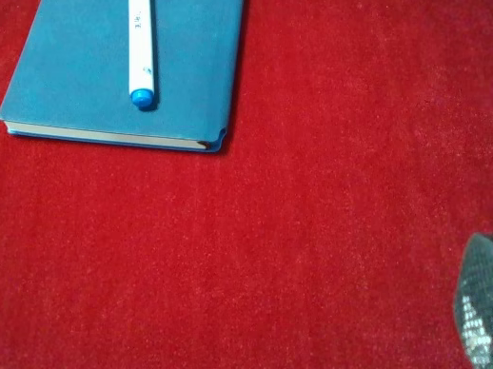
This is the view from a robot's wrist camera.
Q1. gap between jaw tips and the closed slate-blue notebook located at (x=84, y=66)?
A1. Approx. 30.3 centimeters.

